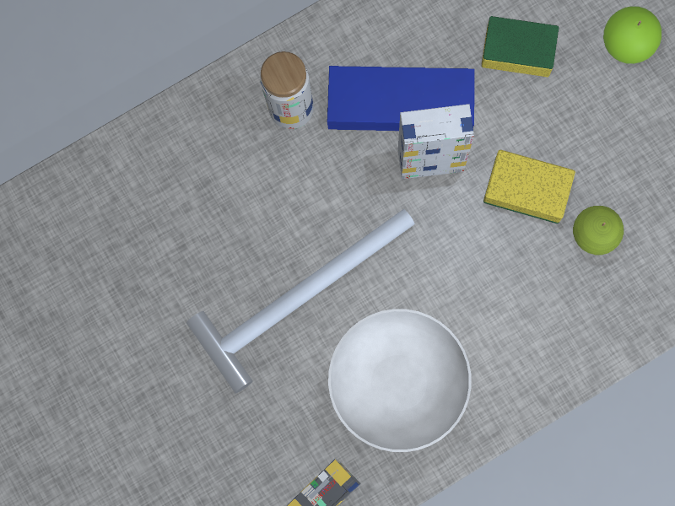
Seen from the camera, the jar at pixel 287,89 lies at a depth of 135 centimetres.
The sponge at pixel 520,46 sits 145 centimetres from the camera.
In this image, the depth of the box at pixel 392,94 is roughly 145 centimetres.
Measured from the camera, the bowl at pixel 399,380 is 141 centimetres away.
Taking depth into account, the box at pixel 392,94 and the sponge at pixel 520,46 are 18 centimetres apart.
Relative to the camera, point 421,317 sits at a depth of 138 centimetres.
